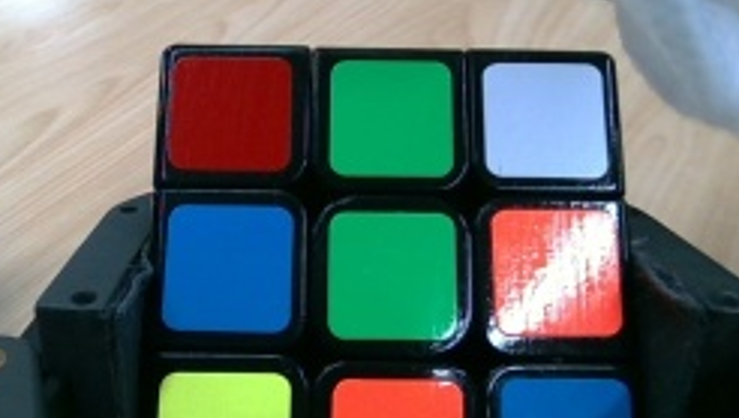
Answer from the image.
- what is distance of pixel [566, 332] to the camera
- That's 3.4 inches.
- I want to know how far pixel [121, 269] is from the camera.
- It's about 3.0 inches away.
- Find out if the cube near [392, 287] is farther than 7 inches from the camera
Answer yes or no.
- no
